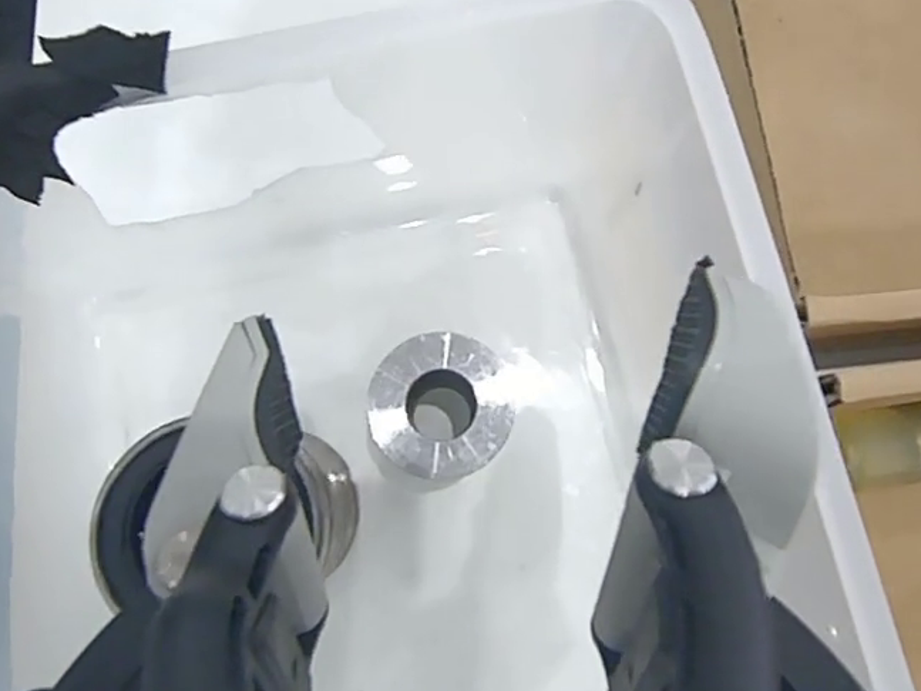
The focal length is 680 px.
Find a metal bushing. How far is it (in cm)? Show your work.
Pixel: (441, 415)
Opposite edges: (421, 335), (456, 481)
Span in the image = sqrt((456 - 421)^2 + (481 - 335)^2) = 150 px
True span ≈ 3.9 cm
Depth = focal length * true span / span in the image = 680 * 3.9 / 150 = 17.7 cm
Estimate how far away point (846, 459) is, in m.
0.207
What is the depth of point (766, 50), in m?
0.254
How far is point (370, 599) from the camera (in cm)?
21.4
